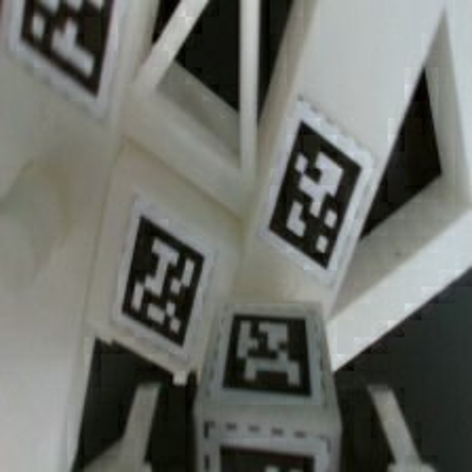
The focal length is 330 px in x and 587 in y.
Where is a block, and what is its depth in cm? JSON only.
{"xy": [266, 401], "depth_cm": 6.6}
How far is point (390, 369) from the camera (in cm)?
23.4
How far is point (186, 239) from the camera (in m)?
0.098
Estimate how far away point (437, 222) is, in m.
0.182
